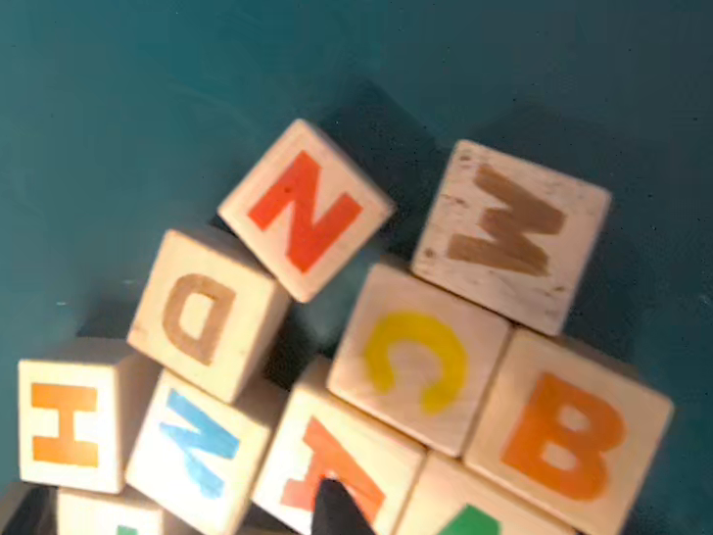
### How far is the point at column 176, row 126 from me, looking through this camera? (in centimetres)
about 18.7 cm

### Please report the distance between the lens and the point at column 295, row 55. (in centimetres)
about 18.3 cm

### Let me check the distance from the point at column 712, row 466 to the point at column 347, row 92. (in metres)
about 0.114 m

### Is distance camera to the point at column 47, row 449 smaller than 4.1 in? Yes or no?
no

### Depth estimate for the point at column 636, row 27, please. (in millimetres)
about 177 mm

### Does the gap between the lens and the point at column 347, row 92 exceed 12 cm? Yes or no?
yes

